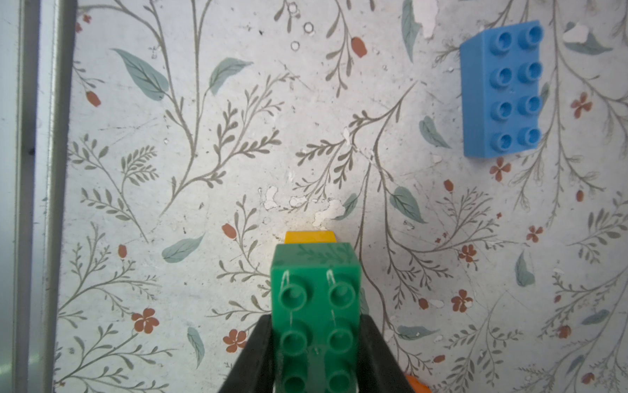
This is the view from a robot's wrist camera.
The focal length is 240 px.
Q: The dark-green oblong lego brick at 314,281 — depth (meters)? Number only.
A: 0.079
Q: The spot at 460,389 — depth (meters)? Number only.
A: 0.193
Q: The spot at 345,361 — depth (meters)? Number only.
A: 0.085
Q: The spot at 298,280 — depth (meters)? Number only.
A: 0.078
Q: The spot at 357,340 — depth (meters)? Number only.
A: 0.084
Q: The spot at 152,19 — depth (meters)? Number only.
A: 0.131
